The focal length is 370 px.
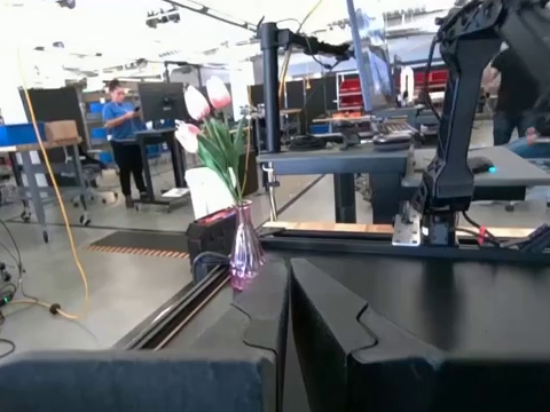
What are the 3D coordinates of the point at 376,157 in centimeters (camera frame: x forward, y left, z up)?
(103.4, -27.6, 13.3)

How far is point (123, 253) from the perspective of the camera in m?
3.159

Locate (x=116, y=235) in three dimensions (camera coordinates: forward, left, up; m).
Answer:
(3.656, 1.606, -0.295)

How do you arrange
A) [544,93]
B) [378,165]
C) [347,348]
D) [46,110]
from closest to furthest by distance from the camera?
[347,348] → [544,93] → [378,165] → [46,110]

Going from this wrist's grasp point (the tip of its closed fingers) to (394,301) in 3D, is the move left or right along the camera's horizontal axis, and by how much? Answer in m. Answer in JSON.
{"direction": "right", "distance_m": 0.172}

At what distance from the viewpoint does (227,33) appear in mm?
5070

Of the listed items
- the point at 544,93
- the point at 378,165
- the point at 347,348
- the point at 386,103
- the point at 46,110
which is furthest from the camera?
the point at 46,110

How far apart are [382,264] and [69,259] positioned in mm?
3183

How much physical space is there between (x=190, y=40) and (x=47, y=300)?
13.099ft

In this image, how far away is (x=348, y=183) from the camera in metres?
2.249

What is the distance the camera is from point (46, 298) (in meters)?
2.456

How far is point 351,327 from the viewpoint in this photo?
2.57 inches

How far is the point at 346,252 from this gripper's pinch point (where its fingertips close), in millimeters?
650

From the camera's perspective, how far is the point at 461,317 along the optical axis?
1.651 ft

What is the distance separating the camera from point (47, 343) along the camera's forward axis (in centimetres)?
193.5

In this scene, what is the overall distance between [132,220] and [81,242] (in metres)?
0.680

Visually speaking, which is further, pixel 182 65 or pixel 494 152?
pixel 182 65

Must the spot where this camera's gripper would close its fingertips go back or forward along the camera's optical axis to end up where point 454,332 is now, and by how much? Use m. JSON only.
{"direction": "forward", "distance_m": 0.365}

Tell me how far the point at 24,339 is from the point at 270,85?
1.986 meters

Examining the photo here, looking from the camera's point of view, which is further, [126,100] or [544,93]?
[126,100]

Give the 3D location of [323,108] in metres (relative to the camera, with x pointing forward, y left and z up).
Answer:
(4.933, -0.632, 1.289)

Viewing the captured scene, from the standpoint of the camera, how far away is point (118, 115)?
4.062 meters

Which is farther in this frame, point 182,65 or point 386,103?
point 182,65

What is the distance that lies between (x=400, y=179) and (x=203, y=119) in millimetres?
656

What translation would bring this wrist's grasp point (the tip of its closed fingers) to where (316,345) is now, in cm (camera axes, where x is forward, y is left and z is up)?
(-3.8, -0.4, -0.7)

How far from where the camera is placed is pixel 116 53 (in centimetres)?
509.4

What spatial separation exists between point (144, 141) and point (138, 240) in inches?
50.78
